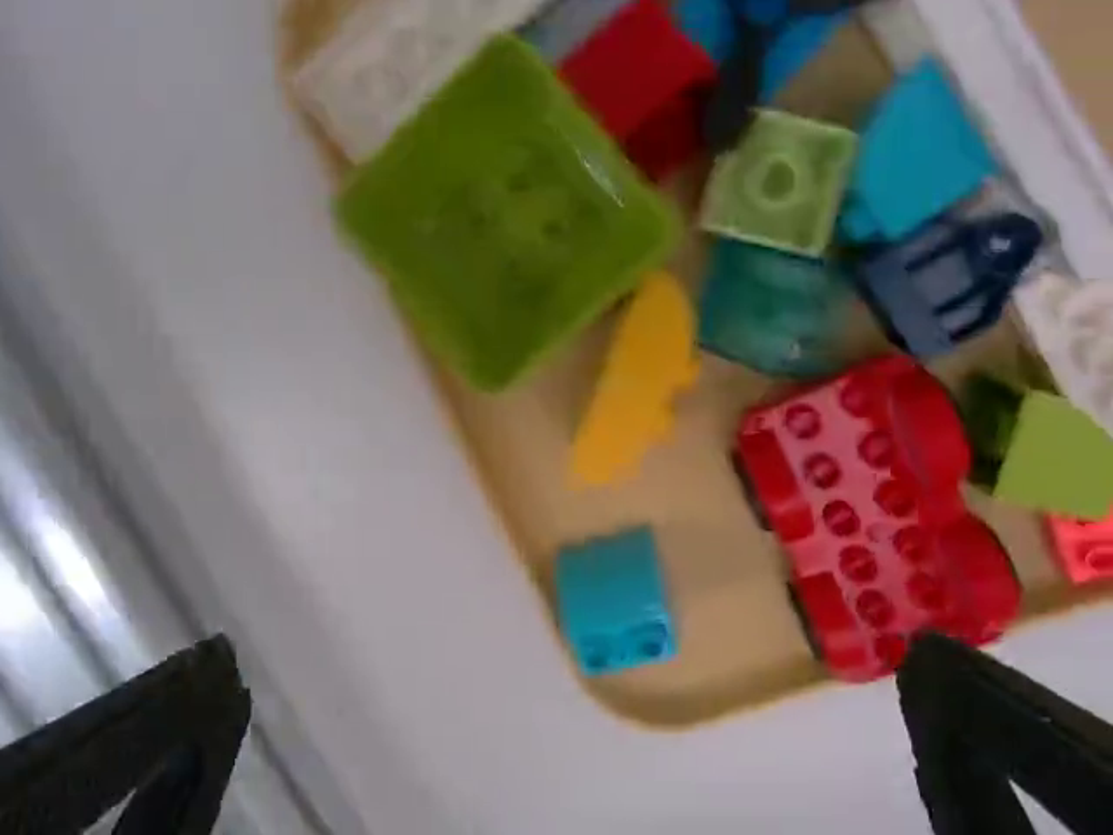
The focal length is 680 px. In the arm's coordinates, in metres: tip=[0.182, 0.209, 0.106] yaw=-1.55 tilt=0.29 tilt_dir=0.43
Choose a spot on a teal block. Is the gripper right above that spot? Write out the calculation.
Teal block: pixel (766, 312)
Spot straight below the gripper: (617, 470)
Gap right in the picture ≈ 0.041 m
Gap up in the picture ≈ 0.046 m
Picture right, in the arm's axes = (cos(yaw), sin(yaw)) = (cos(-1.55), sin(-1.55)) = (0.021, -1.000)
Picture up, in the arm's axes = (-sin(yaw), cos(yaw)) = (1.000, 0.021)
Move = gap right * picture right + gap up * picture up = 0.041 * (0.021, -1.000) + 0.046 * (1.000, 0.021) = (0.047, -0.040) m
New position = tip + move = (0.182, 0.209) + (0.047, -0.040) = (0.229, 0.169) m
Distance to move = sqrt(0.047^2 + (-0.040)^2) = 0.062 m
Lined up (within 0.02 m)? 0.062 >= 0.02, so no
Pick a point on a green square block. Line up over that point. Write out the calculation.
Green square block: pixel (508, 213)
Spot straight below the gripper: (617, 470)
Gap right in the picture ≈ -0.030 m
Gap up in the picture ≈ 0.074 m
Picture right, in the arm's axes = (cos(yaw), sin(yaw)) = (cos(-1.55), sin(-1.55)) = (0.021, -1.000)
Picture up, in the arm's axes = (-sin(yaw), cos(yaw)) = (1.000, 0.021)
Move = gap right * picture right + gap up * picture up = -0.030 * (0.021, -1.000) + 0.074 * (1.000, 0.021) = (0.073, 0.032) m
New position = tip + move = (0.182, 0.209) + (0.073, 0.032) = (0.255, 0.241) m
Distance to move = sqrt(0.073^2 + 0.032^2) = 0.080 m
Lined up before the move (within 0.02 m)? 0.080 >= 0.02, so no
